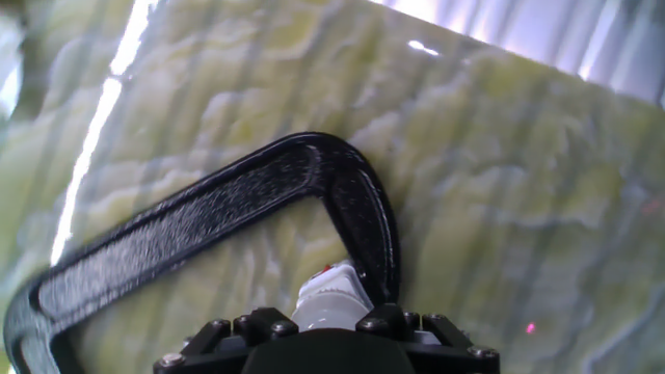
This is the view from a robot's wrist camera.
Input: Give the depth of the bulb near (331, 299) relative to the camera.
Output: 248 mm
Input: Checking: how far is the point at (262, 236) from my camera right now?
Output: 340 mm
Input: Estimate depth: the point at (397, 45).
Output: 331 mm
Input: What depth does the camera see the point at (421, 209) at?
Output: 331 mm
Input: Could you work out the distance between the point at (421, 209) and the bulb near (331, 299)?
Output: 113 mm
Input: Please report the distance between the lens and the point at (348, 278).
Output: 297 mm
